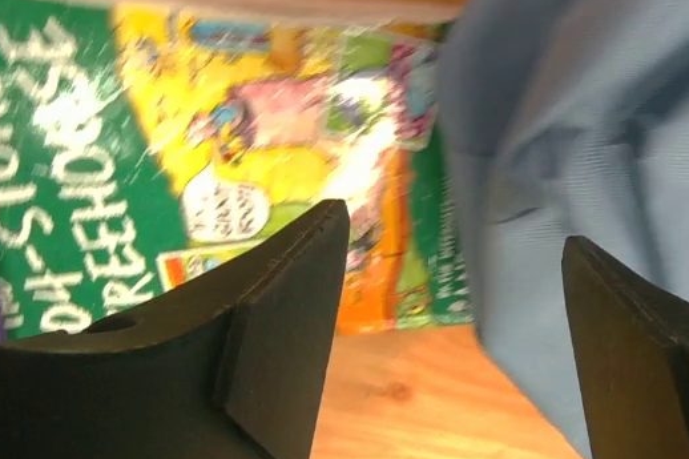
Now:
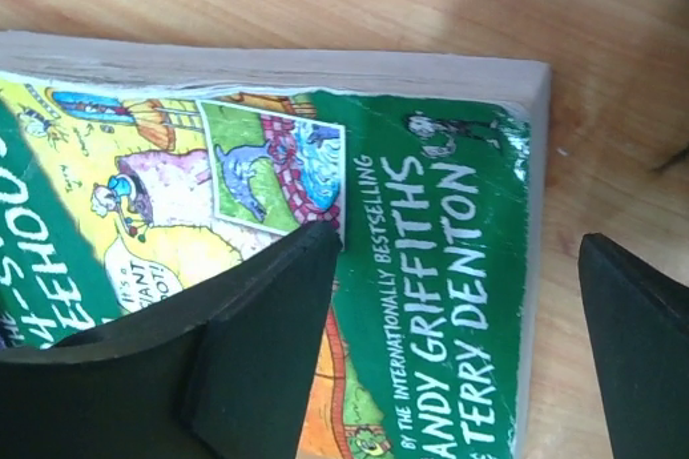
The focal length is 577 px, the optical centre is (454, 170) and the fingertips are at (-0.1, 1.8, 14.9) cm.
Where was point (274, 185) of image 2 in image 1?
[381, 101]
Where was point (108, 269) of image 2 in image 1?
[184, 200]
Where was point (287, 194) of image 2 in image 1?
[390, 108]
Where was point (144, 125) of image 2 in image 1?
[277, 53]
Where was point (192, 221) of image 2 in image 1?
[293, 141]
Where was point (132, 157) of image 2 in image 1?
[248, 84]
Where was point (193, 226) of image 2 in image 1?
[293, 146]
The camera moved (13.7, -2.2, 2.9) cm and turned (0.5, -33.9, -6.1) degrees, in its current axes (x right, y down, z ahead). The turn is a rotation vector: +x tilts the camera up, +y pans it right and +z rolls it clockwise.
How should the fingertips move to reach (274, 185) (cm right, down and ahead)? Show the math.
Same point in image 1: (381, 101)
Lens distortion: small
Corrected for the turn = (381, 101) rotated by (-0.5, 33.9, 6.1) degrees = (752, 111)
Shift in x = 752 - 274 = 478 px
Pixels from centre = 752 - 454 = 298 px
Depth = (focal length * move right - pixels from centre * move ahead) / shift = (577 * 13.7 - 298 * 2.9) / 478 = (7904.9 - 864.2) / 478 = 7040.7 / 478 = 14.7 cm
Right of the camera = (x - centre x) * depth / focal length = (274 - 454) * 14.7 / 577 = -4.6 cm
Down from the camera = (y - centre y) * depth / focal length = (185 - 170) * 14.7 / 577 = 0.4 cm
From the fingertips = (right, down, depth) - fingertips = (-4.6, 0.4, 14.7) - (-0.1, 1.8, 14.9) = (-4.5, -1.4, -0.2) cm
Between the fingers? maybe
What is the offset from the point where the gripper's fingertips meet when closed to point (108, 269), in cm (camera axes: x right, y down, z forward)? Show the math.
Same point in image 1: (184, 200)
Lens distortion: small
Corrected for the turn = (184, 200) rotated by (-0.5, 33.9, 6.1) degrees = (541, 194)
Shift in x = 541 - 108 = 433 px
Pixels from centre = 541 - 454 = 87 px
Depth = (focal length * move right - pixels from centre * move ahead) / shift = (577 * 13.7 - 87 * 2.9) / 433 = (7904.9 - 252.3) / 433 = 7652.6 / 433 = 17.7 cm
Right of the camera ≈ -10.8 cm
Down from the camera ≈ 3.1 cm
From the fingertips = (right, down, depth) - fingertips = (-10.8, 3.1, 17.7) - (-0.1, 1.8, 14.9) = (-10.7, 1.3, 2.8) cm
Between the fingers? no
